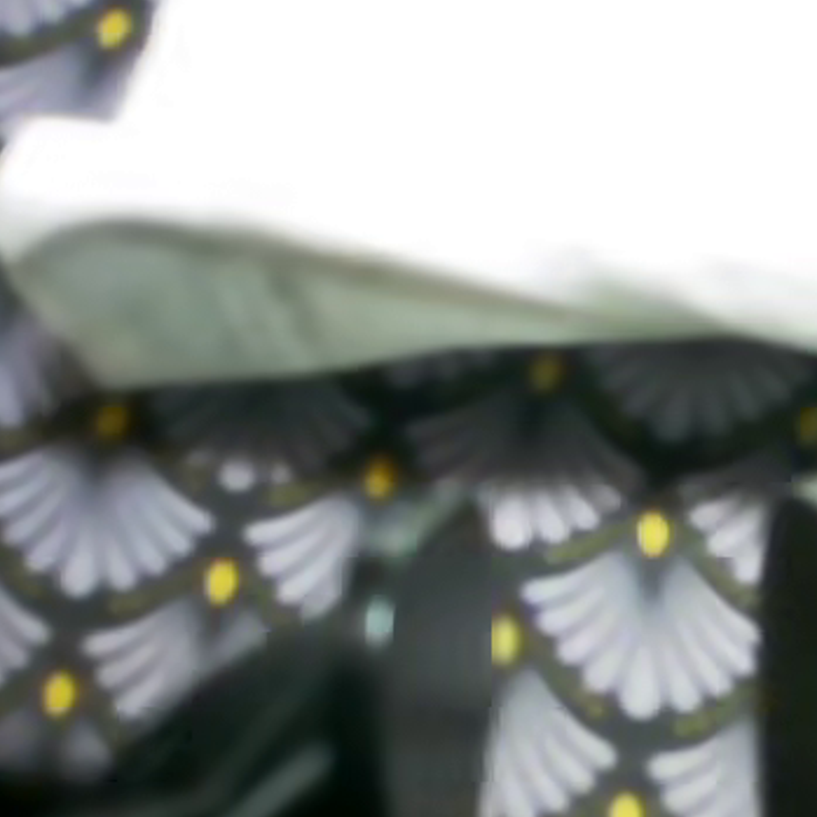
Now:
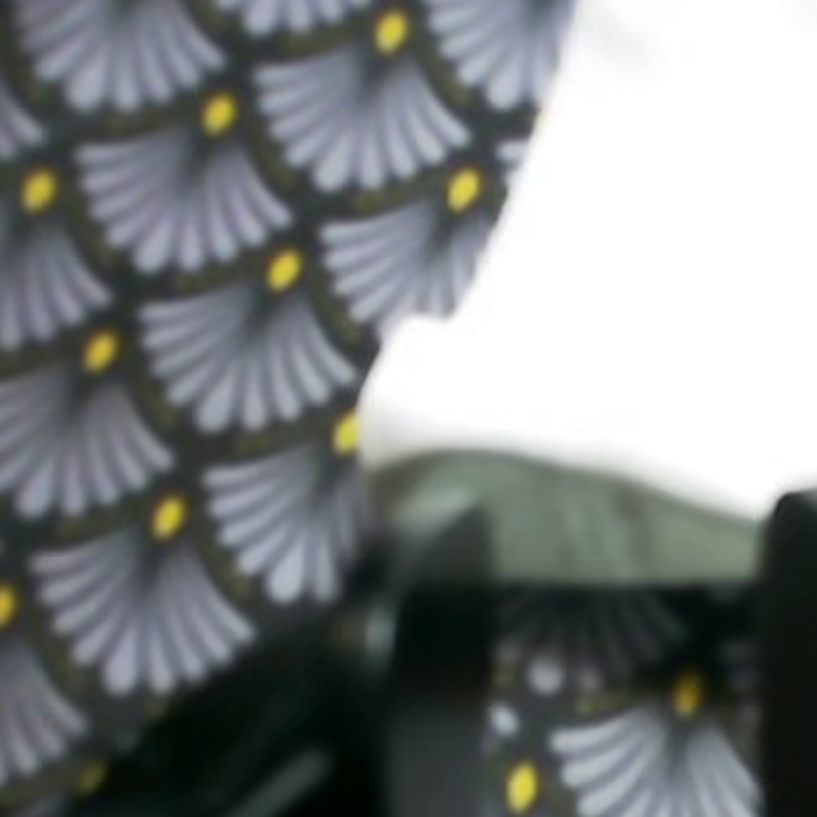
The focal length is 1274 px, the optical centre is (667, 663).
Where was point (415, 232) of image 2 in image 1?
[68, 68]
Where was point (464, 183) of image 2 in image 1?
[114, 22]
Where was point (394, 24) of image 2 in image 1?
out of view
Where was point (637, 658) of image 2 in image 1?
[327, 448]
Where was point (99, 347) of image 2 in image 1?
out of view
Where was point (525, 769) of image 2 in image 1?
[219, 564]
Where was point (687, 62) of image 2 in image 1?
out of view
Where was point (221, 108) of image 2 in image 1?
out of view
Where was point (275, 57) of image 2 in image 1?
out of view
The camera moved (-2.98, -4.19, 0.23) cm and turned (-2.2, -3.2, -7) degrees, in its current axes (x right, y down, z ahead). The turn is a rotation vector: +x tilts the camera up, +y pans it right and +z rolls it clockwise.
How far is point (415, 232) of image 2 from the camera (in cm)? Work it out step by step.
Match in image 1: (68, 68)
Lens distortion: small
Corrected for the turn = (68, 68) rotated by (2.2, 3.2, 7) degrees = (221, -43)
Disparity in y = -43 - 232 = -275 px
Pixels from centre = -43 - 663 = -706 px
Depth = (focal length * move down - pixels from centre * move ahead) / disparity = (1274 * (-4.19) - (-706) * 0.23) / (-275) = (-5338.06 - (-162.38)) / (-275) = -5175.68 / (-275) = 18.8 cm
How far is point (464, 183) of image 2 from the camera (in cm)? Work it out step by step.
Match in image 1: (114, 22)
Lens distortion: small
Corrected for the turn = (114, 22) rotated by (2.2, 3.2, 7) degrees = (270, -85)
Disparity in y = -85 - 183 = -268 px
Pixels from centre = -85 - 663 = -748 px
Depth = (focal length * move down - pixels from centre * move ahead) / disparity = (1274 * (-4.19) - (-748) * 0.23) / (-268) = (-5338.06 - (-172.04)) / (-268) = -5166.02 / (-268) = 19.3 cm
